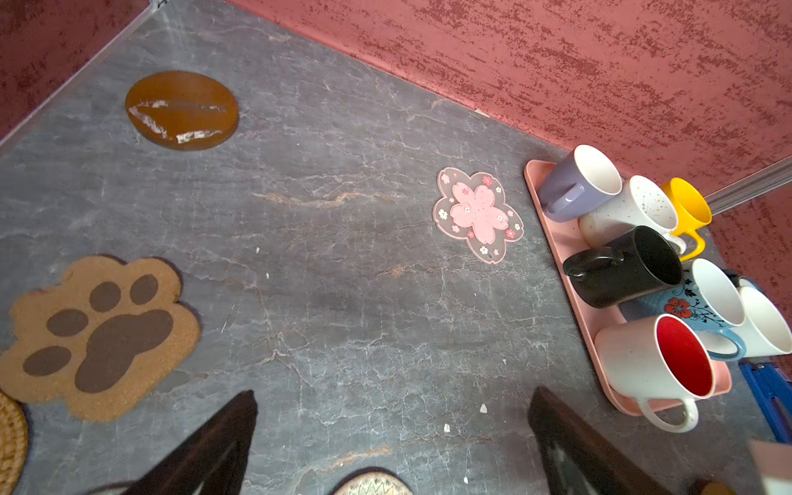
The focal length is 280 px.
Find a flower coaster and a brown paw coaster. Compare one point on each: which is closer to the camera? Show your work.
Flower coaster: pixel (474, 217), depth ~ 41.1 cm
Brown paw coaster: pixel (105, 332), depth ~ 22.5 cm
Compare the depths: 22.5 < 41.1
Answer: brown paw coaster
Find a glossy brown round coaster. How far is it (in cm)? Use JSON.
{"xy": [182, 110], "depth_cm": 32.4}
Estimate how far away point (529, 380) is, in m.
0.332
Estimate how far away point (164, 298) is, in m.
0.247
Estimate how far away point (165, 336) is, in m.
0.236
